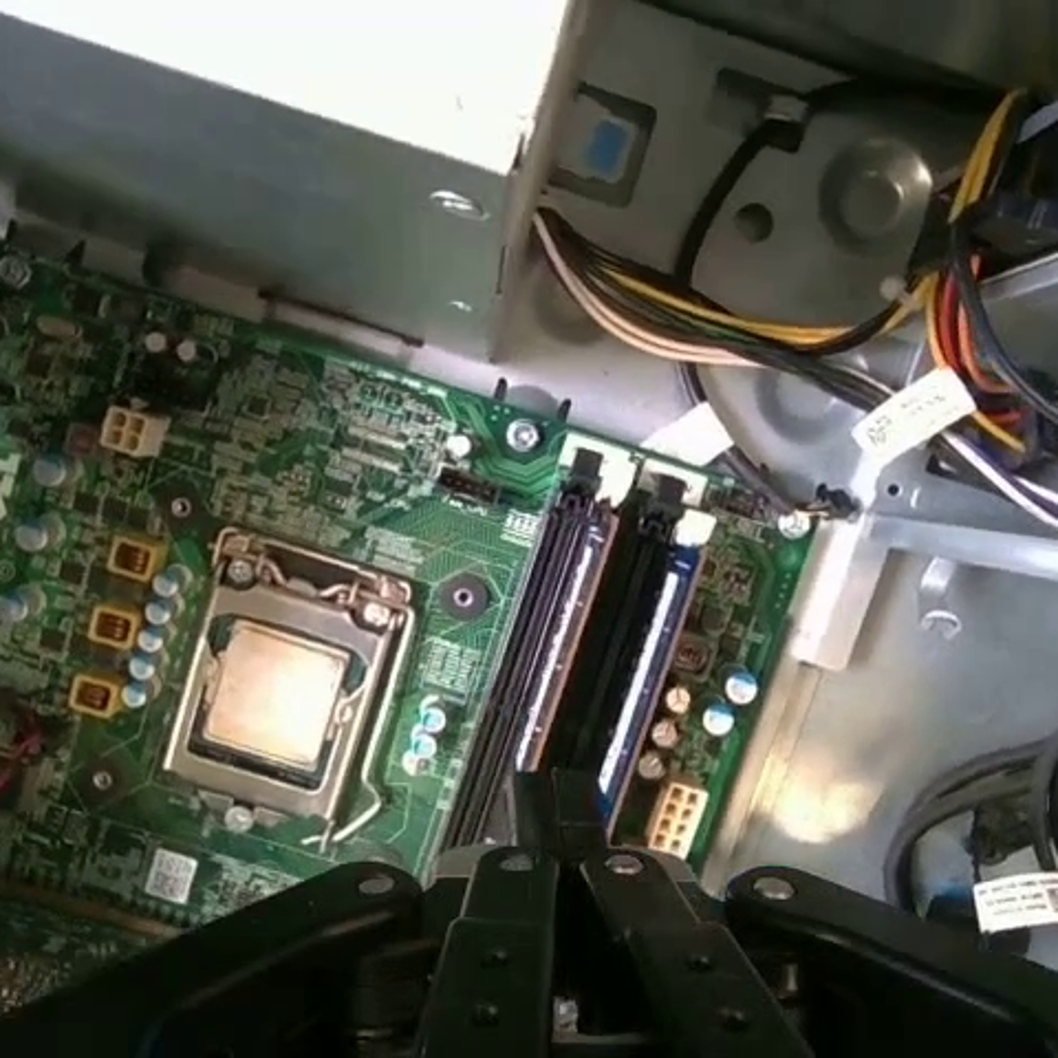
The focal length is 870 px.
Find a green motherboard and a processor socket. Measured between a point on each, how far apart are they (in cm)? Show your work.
Green motherboard: at (115, 490), depth: about 21.8 cm
Processor socket: at (307, 633), depth: about 21.8 cm
Offset in the image plane: about 6.0 cm
Depth offset = 21.8 - 21.8 = 0.0 cm
Distance = sqrt(offset in the image plane^2 + depth offset^2) = sqrt(6.0^2 + 0.0^2) = 6.0 cm
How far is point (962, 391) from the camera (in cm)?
18.9
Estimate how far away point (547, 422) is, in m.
0.218
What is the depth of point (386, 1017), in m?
0.104
